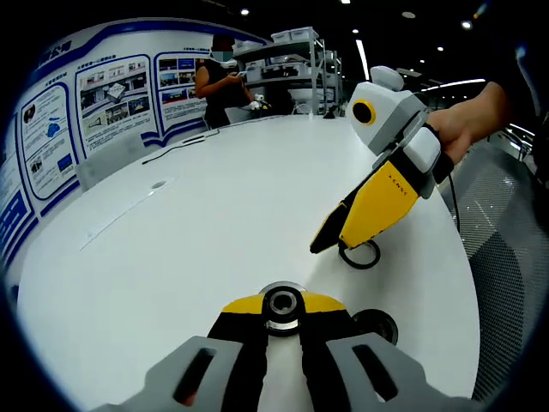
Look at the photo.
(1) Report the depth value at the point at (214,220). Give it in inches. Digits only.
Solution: 9
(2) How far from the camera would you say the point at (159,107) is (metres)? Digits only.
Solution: 1.54
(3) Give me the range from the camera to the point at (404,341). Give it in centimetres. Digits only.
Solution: 9
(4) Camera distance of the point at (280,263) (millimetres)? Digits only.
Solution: 170
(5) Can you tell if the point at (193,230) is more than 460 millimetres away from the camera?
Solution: no
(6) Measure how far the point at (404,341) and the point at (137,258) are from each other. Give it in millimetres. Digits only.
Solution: 295
